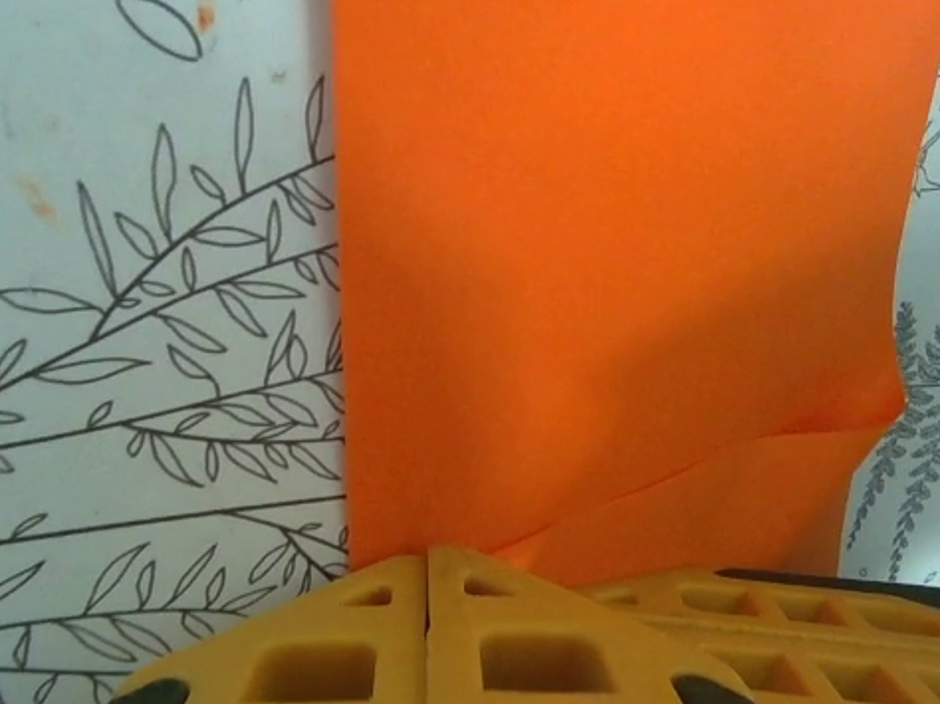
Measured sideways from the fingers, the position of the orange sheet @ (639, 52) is 23 millimetres to the right.
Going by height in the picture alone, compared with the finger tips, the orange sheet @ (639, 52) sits higher.
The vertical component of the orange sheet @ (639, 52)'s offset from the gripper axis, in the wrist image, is 59 millimetres up.
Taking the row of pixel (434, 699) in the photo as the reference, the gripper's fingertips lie above it.
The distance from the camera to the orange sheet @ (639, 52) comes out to 87 millimetres.
